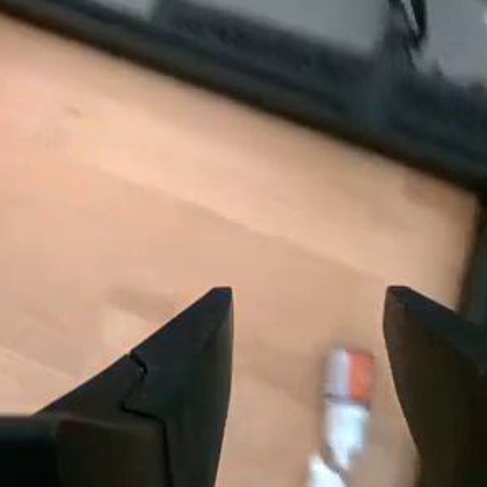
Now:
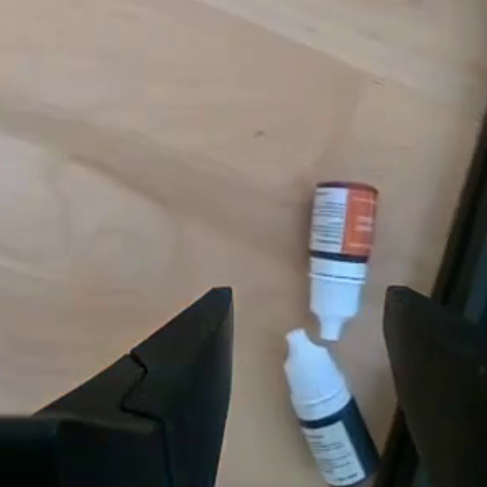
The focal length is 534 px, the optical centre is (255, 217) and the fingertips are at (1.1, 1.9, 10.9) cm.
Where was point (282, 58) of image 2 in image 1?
[308, 265]
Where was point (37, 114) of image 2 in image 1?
[145, 299]
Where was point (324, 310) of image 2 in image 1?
[335, 440]
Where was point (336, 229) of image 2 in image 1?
[344, 381]
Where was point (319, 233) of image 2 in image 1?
[331, 383]
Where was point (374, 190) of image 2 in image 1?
[371, 355]
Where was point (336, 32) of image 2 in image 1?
[346, 247]
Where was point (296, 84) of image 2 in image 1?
[318, 282]
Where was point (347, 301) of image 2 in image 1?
[353, 435]
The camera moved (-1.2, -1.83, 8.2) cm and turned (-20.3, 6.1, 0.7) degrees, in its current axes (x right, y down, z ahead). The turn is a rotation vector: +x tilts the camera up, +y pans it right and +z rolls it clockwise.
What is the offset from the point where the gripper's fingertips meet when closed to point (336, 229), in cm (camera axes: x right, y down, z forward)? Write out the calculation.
Same point in image 1: (344, 381)
Lens distortion: small
Without the rotation = (344, 381) rotated by (20.3, -6.1, -0.7) degrees = (284, 185)
Disparity in x = 284 - 336 = -52 px
Pixels from centre = 284 - 255 = 29 px
Depth = (focal length · move right - pixels from centre · move ahead) / disparity = (534 · (-1.2) - 29 · 8.2) / (-52) = (-640.8 - 237.8) / (-52) = -878.6 / (-52) = 16.9 cm
Right of the camera = (x - centre x) · depth / focal length = (336 - 255) · 16.9 / 534 = 2.6 cm
Down from the camera = (y - centre y) · depth / focal length = (229 - 217) · 16.9 / 534 = 0.4 cm
Offset = (right, down, depth) - fingertips = (2.6, 0.4, 16.9) - (1.1, 1.9, 10.9) = (1.5, -1.5, 6.0) cm
Between the fingers? no
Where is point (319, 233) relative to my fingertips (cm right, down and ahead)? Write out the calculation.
Same point in image 1: (331, 383)
Lens distortion: small
Without the rotation = (331, 383) rotated by (20.3, -6.1, -0.7) degrees = (272, 187)
Disparity in x = 272 - 319 = -47 px
Pixels from centre = 272 - 255 = 17 px
Depth = (focal length · move right - pixels from centre · move ahead) / disparity = (534 · (-1.2) - 17 · 8.2) / (-47) = (-640.8 - 139.4) / (-47) = -780.2 / (-47) = 16.6 cm
Right of the camera = (x - centre x) · depth / focal length = (319 - 255) · 16.6 / 534 = 2.0 cm
Down from the camera = (y - centre y) · depth / focal length = (233 - 217) · 16.6 / 534 = 0.5 cm
Offset = (right, down, depth) - fingertips = (2.0, 0.5, 16.6) - (1.1, 1.9, 10.9) = (0.9, -1.4, 5.7) cm
Between the fingers? no
